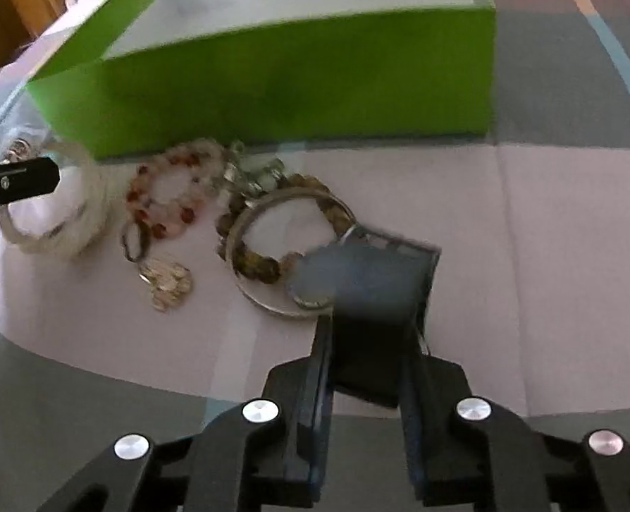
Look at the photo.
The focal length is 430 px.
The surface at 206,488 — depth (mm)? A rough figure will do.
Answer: 59 mm
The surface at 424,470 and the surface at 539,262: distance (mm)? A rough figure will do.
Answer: 123 mm
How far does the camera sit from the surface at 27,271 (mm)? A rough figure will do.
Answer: 228 mm
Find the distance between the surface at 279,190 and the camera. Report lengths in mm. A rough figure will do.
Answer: 206 mm
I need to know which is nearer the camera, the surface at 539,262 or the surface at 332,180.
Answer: the surface at 539,262
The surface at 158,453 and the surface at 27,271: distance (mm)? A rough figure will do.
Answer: 219 mm
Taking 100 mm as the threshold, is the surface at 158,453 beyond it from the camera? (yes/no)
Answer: no
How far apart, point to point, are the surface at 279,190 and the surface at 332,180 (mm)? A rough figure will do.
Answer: 26 mm
